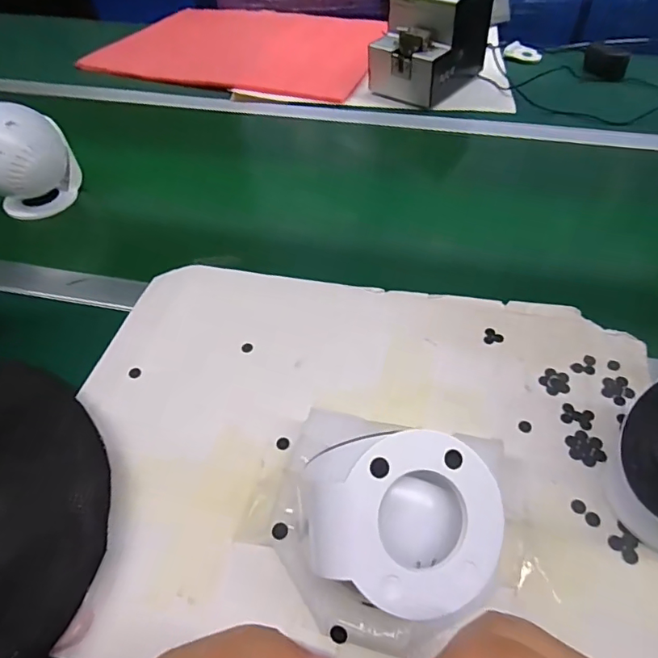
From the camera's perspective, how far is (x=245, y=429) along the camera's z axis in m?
0.410

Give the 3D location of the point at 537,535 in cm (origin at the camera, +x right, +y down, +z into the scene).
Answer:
(14.8, 14.6, 34.0)

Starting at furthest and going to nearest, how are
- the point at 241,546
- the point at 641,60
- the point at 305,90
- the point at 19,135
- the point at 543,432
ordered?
the point at 641,60, the point at 305,90, the point at 19,135, the point at 543,432, the point at 241,546

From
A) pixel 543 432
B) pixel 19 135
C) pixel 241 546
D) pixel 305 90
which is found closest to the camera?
pixel 241 546

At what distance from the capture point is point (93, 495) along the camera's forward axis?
14.25 inches

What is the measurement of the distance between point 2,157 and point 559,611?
2.235 feet

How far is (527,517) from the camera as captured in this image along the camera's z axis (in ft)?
1.143

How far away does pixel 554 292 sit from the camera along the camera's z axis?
1044mm

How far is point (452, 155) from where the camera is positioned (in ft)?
3.710

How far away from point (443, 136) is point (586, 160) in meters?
0.322

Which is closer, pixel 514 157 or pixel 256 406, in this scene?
pixel 256 406

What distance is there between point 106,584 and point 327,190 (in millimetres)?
1044

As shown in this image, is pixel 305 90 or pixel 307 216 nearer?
pixel 305 90

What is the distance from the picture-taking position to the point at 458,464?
0.249 m

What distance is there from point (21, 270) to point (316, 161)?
2.512 ft

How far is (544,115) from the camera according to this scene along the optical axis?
0.748m

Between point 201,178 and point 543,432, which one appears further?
point 201,178

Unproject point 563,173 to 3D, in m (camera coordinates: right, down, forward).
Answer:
(0.513, -0.338, 1.015)

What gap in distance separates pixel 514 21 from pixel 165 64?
0.741 meters

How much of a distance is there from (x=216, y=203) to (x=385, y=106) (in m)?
0.524

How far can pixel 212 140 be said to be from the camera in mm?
1099

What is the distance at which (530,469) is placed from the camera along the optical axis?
14.64 inches

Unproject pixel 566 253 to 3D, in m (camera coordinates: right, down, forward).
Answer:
(0.530, -0.168, 1.043)
